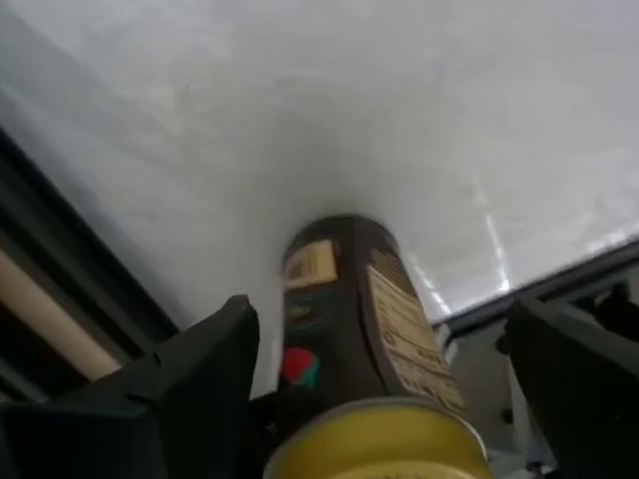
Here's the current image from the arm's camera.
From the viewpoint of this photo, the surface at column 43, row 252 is 15.3 cm away.
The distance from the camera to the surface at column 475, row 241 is 16.6 cm.
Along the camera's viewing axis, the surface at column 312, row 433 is 9.0 cm out.
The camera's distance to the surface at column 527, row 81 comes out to 13.6 cm.
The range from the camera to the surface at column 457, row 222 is 16.2 cm.
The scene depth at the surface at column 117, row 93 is 13.8 cm.
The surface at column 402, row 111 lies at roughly 14.1 cm from the camera.
